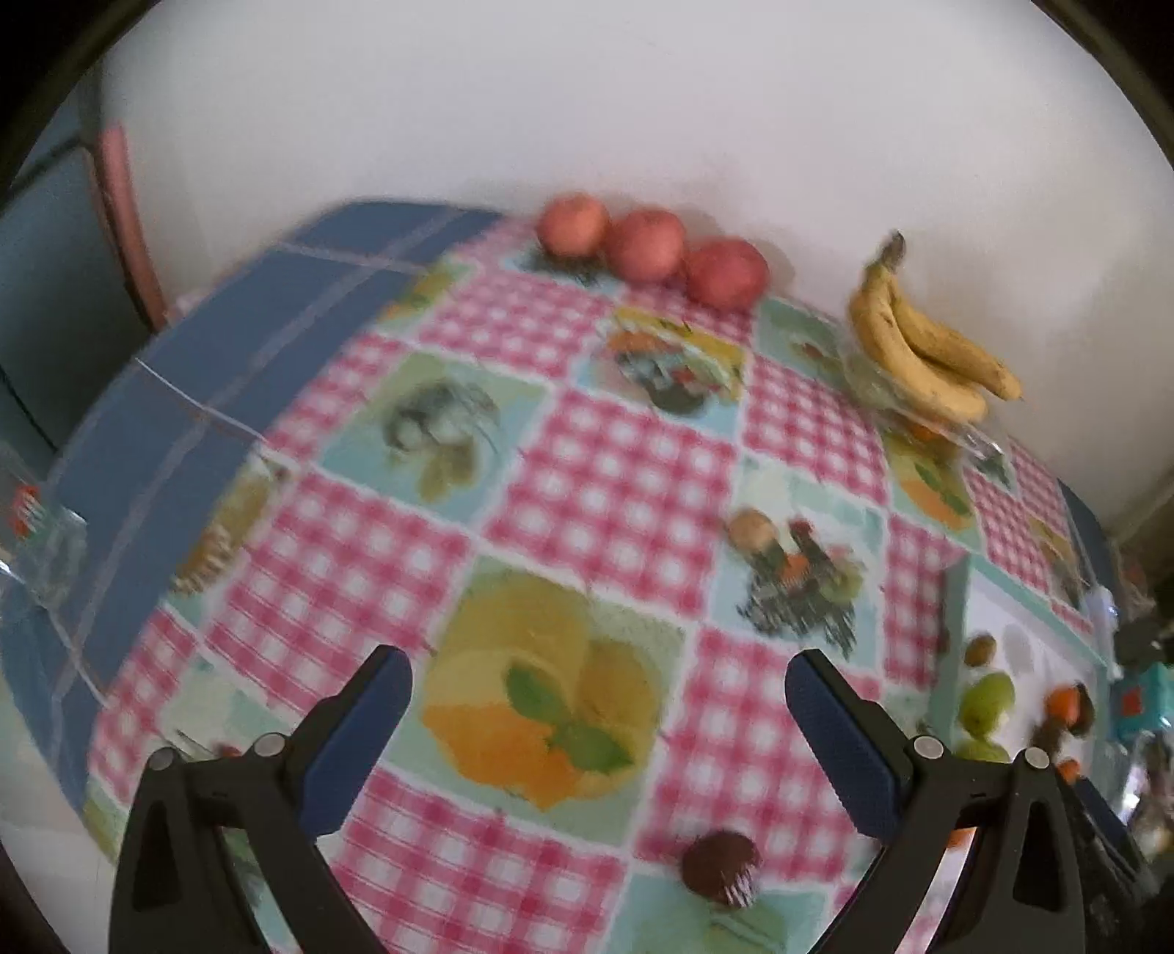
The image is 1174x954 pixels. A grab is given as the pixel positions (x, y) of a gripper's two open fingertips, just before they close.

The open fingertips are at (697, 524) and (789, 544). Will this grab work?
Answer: Yes

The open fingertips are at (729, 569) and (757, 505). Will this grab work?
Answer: Yes

